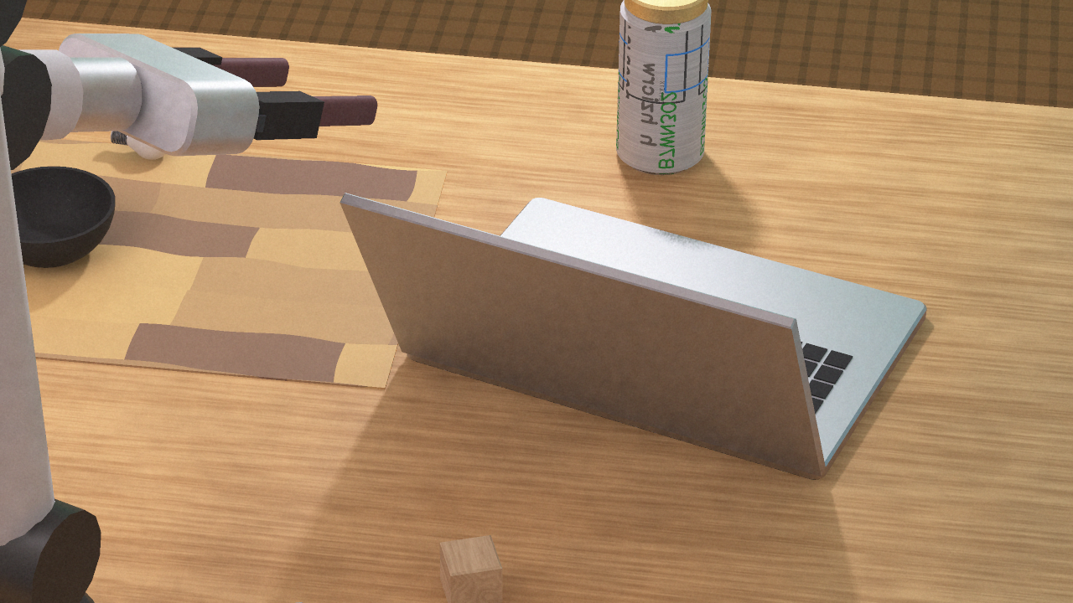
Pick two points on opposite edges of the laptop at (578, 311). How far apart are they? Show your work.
Real size ≈ 37.4 cm
Edges: (360, 252), (877, 393)
Apparent size = √((877 − 360)² + (393 − 252)²) = 536 px
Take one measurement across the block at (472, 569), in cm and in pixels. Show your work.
Real size ≈ 3.9 cm
Edges: (440, 569), (501, 569)
Apparent size = 501 − 440 = 61 px
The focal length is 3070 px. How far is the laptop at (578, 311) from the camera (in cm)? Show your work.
Distance = focal length × real size ÷ apparent size = 3070 × 37.4 ÷ 536 = 214.2 cm
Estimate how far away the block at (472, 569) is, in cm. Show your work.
Distance = focal length × real size ÷ apparent size = 3070 × 3.9 ÷ 61 = 196.3 cm
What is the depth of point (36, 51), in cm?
184.4
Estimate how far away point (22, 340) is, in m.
1.741
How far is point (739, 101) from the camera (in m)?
2.449
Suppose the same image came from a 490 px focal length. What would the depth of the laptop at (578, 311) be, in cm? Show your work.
Distance = focal length × real size ÷ apparent size = 490 × 37.4 ÷ 536 = 34.2 cm
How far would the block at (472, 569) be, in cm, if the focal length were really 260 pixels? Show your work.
Distance = focal length × real size ÷ apparent size = 260 × 3.9 ÷ 61 = 16.6 cm
